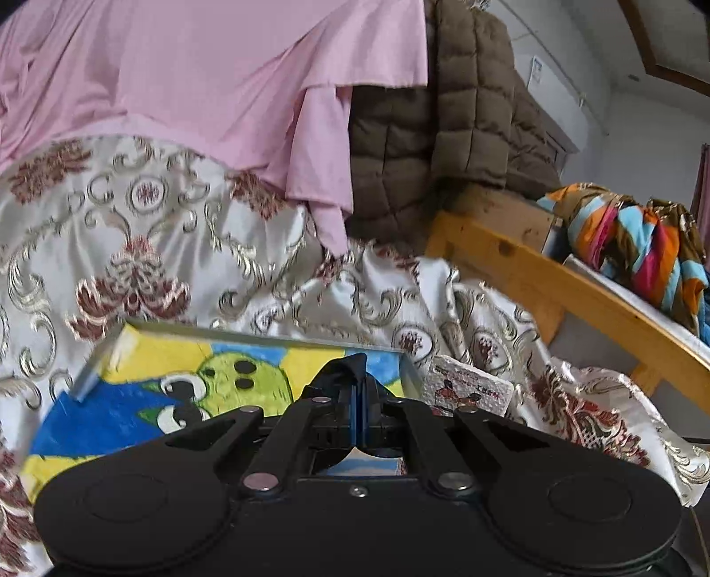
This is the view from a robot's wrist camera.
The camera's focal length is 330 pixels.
(1) whats closer to the camera the surface at [120, 252] or the surface at [424, 481]
Solution: the surface at [424, 481]
(2) The surface at [344, 79] and the surface at [169, 275]: which one is nearer to the camera?
Solution: the surface at [169, 275]
(3) Next: depth of the surface at [326, 257] minus depth of the floral bedspread located at [147, 249]. A rough figure will do. Spell it out.
Solution: twenty-two centimetres
